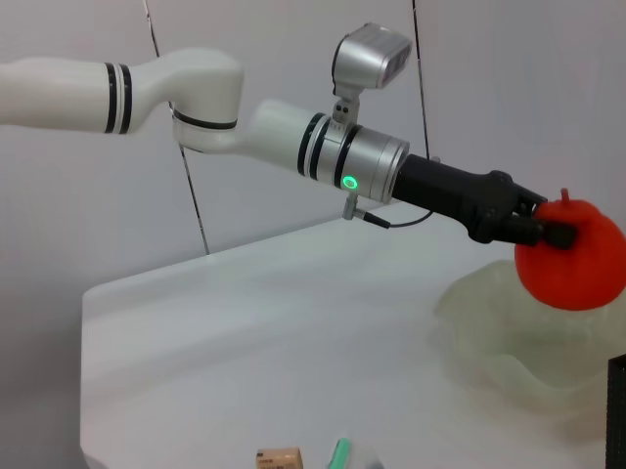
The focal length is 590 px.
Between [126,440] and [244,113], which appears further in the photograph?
[244,113]

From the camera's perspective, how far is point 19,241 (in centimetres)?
83.6

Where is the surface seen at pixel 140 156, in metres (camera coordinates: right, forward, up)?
(-0.259, 0.862, 0.115)

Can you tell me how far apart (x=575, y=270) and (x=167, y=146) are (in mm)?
612

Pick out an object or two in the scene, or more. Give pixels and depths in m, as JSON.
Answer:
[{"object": "fruit plate", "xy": [500, 327], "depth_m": 0.569}]

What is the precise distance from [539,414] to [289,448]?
7.76 inches

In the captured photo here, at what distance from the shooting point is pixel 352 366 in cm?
57.1

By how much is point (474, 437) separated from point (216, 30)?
64.9cm

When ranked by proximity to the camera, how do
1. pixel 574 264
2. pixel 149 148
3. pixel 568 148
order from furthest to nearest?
pixel 149 148 → pixel 568 148 → pixel 574 264

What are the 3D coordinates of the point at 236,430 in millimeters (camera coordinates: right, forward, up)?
(-71, 509, -167)

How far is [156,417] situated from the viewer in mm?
544

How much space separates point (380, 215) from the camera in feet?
3.204

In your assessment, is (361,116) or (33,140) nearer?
(33,140)

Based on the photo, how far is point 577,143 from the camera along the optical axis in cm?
71.1

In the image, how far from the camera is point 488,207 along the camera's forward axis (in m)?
0.460

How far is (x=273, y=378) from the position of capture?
1.882 ft

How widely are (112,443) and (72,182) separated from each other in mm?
443

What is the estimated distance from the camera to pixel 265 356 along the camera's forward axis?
61.5cm
